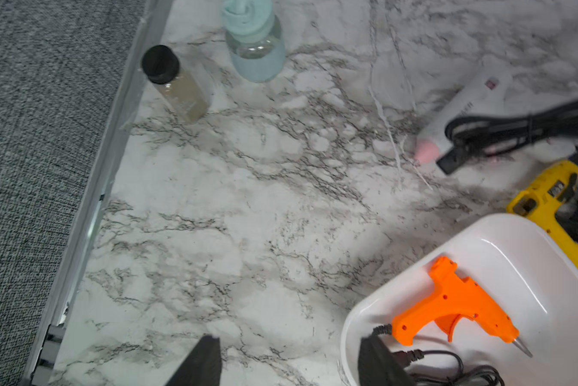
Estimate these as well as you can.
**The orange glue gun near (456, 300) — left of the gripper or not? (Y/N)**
N

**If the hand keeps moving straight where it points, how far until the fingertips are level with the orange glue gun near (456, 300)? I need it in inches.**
About 6.6 in

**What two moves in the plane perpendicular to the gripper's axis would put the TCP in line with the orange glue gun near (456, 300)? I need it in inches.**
Right: 7.4 in, then down: 6.2 in

